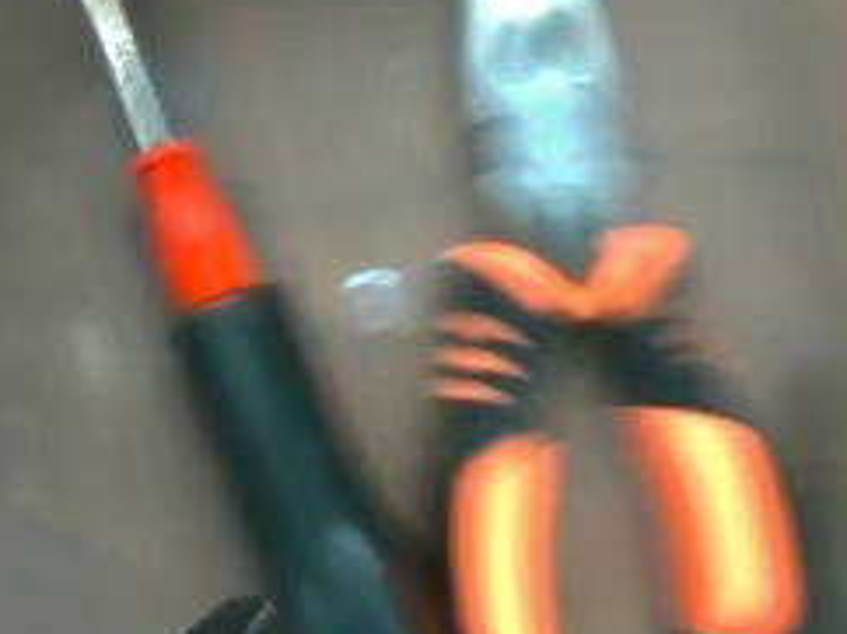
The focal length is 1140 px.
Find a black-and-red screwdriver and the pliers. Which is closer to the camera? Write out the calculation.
Black-and-red screwdriver: pixel (316, 523), depth ≈ 15.7 cm
Pliers: pixel (565, 285), depth ≈ 18.6 cm
Comparison: 15.7 < 18.6
Closer: black-and-red screwdriver
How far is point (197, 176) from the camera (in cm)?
16.6
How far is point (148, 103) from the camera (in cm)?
17.0
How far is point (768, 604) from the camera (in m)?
0.181
